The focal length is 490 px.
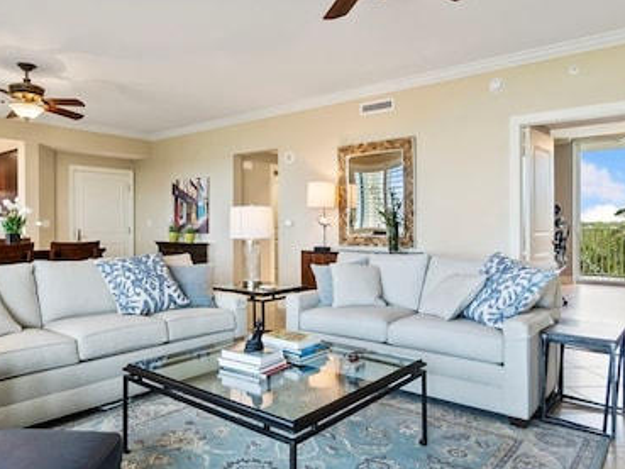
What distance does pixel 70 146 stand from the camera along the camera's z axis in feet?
22.7

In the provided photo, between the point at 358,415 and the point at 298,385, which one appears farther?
the point at 358,415

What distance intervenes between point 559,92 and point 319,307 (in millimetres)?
2847

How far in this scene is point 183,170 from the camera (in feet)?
25.1

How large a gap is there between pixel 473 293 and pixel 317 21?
90.5 inches

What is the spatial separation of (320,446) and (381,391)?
0.53 m

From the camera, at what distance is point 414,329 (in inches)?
129

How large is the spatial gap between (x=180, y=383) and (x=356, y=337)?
1.63 metres

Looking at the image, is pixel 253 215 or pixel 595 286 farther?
pixel 595 286

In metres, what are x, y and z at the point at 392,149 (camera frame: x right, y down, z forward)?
(0.85, -0.94, 5.40)

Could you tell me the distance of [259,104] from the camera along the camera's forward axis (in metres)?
6.24

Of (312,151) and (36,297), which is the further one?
(312,151)

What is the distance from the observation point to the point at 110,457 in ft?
5.66

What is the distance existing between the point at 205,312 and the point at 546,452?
2280 mm

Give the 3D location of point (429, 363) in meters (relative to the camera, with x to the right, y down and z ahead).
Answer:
(0.74, 0.83, 3.22)

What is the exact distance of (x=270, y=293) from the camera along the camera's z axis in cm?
423

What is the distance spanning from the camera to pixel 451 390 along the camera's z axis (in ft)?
10.3

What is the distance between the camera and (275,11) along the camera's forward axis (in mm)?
3443

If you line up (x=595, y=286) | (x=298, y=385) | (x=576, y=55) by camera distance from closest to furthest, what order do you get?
(x=298, y=385) < (x=576, y=55) < (x=595, y=286)

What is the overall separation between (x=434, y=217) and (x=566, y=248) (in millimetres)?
5232

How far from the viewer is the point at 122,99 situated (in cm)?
580

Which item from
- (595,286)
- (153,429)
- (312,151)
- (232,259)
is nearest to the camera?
(153,429)

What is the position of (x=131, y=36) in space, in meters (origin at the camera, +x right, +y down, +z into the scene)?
(-1.49, -1.62, 3.82)
